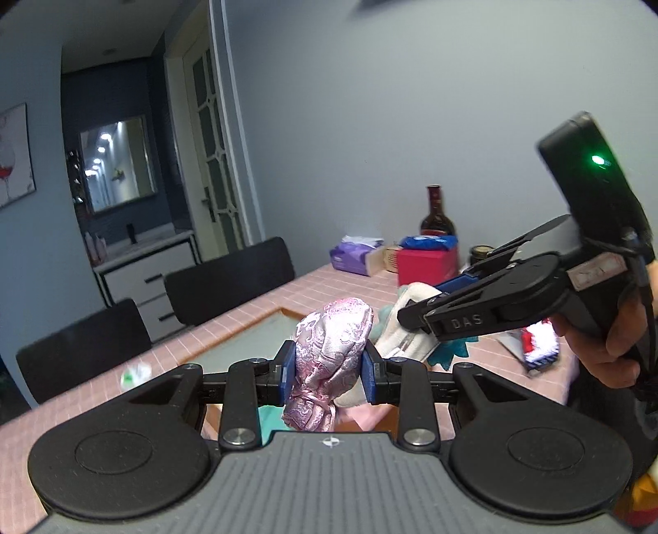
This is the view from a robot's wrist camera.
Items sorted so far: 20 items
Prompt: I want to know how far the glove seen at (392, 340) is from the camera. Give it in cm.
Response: 23.4 centimetres

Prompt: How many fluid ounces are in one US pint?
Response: There are 16 US fluid ounces in one US pint.

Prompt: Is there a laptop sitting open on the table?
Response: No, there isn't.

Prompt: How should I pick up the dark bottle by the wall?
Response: Grip it firmly around the body and keep it upright.

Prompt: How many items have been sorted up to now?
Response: 20 items have been sorted so far.

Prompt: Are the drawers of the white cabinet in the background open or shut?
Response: They look shut.

